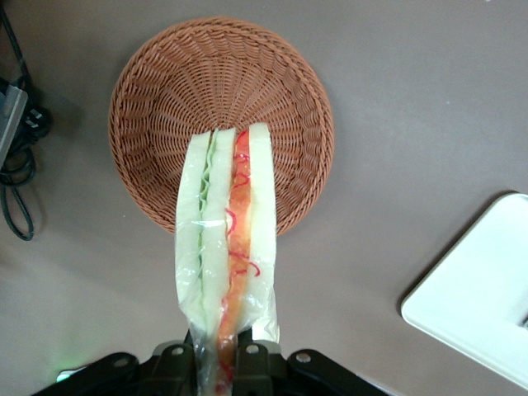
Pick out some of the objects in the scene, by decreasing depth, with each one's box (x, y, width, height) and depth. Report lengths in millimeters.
white plastic tray: [402, 194, 126, 195], 521 mm
brown wicker basket: [109, 17, 225, 216], 421 mm

